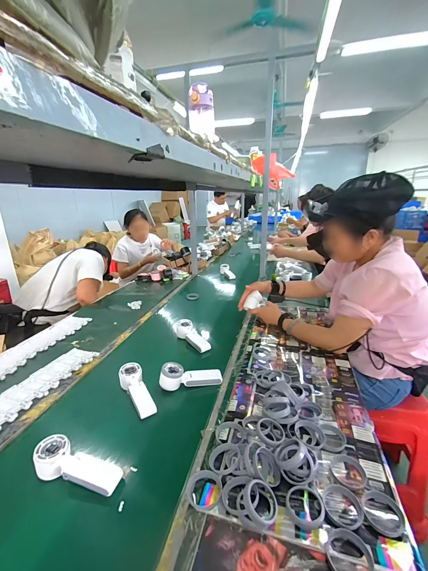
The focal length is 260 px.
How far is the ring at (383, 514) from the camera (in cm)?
41.5
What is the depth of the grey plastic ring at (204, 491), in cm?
44.5
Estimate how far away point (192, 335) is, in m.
0.896
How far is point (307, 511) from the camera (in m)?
0.418
